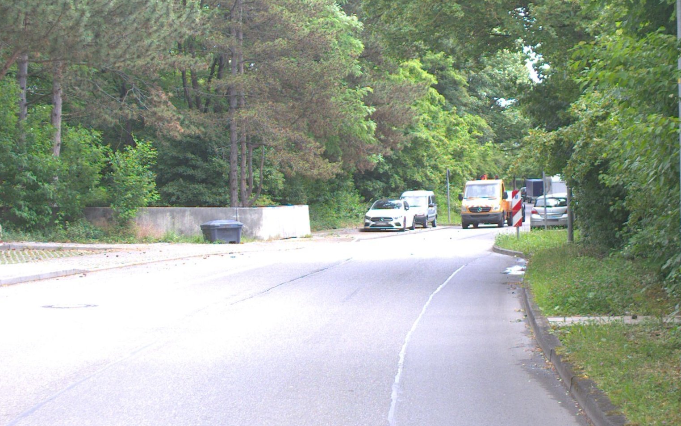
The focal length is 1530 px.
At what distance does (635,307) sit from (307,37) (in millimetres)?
37697

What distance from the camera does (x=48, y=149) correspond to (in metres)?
43.8

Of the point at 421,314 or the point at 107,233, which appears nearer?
the point at 421,314

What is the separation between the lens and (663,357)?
11.9 m

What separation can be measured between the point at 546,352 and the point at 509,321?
12.5ft

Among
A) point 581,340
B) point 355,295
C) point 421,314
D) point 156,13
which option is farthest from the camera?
point 156,13

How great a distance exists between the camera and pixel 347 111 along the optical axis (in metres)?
54.2

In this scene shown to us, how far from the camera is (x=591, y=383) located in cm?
1122

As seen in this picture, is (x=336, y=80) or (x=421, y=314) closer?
(x=421, y=314)

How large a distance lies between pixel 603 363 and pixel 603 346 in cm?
138

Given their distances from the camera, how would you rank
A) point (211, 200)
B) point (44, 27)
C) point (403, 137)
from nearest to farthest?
1. point (44, 27)
2. point (211, 200)
3. point (403, 137)

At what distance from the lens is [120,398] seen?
1117 cm

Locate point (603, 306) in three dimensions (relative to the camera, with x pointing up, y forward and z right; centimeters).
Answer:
(-103, 1687, 289)

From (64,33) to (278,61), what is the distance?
18194 millimetres

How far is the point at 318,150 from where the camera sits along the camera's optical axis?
2107 inches

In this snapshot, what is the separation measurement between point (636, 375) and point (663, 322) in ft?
11.8

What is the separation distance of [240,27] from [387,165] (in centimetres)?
1819

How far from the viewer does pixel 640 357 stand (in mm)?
12276

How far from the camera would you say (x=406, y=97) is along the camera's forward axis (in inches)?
2649

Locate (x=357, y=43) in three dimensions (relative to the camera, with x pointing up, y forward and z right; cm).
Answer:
(668, 6084, 68)

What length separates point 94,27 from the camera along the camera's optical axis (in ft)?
117

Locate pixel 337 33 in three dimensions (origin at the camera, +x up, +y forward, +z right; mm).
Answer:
(6086, 52411, -90)

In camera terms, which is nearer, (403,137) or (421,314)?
(421,314)
